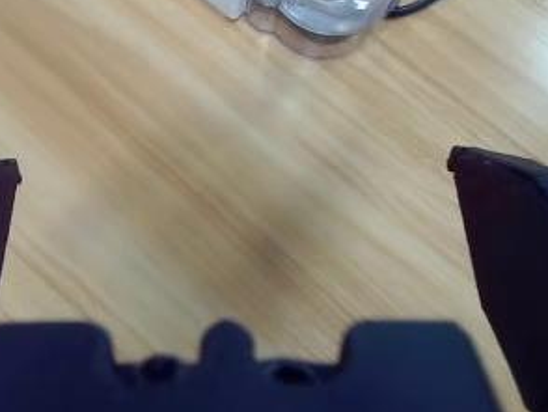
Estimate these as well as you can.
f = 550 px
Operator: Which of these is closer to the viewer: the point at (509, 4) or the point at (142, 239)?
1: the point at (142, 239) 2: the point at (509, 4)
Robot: 1
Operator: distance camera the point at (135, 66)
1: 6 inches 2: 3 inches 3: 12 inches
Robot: 3
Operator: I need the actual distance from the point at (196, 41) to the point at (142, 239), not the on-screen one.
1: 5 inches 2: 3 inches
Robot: 1
